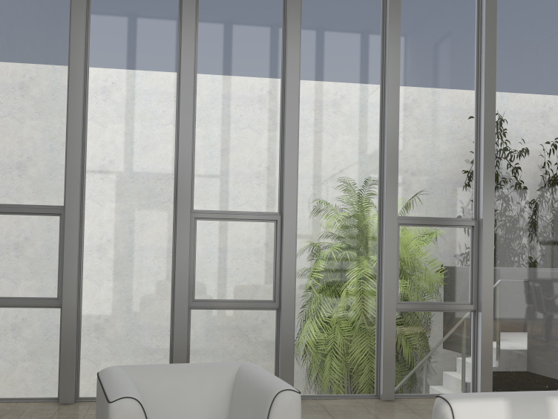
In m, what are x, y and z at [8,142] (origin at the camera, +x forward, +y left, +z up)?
(5.46, 2.25, 0.56)

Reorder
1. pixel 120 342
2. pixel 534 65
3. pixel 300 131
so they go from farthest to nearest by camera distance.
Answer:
pixel 534 65, pixel 300 131, pixel 120 342

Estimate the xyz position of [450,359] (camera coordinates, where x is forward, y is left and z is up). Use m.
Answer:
(5.98, -1.56, -1.36)

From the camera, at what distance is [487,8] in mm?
6117

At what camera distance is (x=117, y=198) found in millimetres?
5579

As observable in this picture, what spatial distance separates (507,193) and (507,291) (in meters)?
0.91

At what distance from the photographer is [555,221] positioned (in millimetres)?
6232

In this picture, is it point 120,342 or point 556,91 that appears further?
point 556,91

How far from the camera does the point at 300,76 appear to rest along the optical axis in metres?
5.91

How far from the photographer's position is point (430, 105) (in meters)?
6.09

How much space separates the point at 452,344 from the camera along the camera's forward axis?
6.00 m

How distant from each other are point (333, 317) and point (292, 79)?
212cm

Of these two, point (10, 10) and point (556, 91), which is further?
point (556, 91)

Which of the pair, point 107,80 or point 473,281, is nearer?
point 107,80

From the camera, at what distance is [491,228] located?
19.7 feet

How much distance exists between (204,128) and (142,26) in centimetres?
101

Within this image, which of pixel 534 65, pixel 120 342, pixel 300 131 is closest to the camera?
pixel 120 342

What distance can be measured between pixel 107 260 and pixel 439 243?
2.97 m

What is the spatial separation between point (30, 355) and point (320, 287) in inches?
99.7

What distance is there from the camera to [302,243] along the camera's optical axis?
229 inches

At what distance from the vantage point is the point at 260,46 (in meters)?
5.86

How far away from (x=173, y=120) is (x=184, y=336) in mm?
1852

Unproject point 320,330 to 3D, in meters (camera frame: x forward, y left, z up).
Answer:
(5.80, -0.36, -1.07)
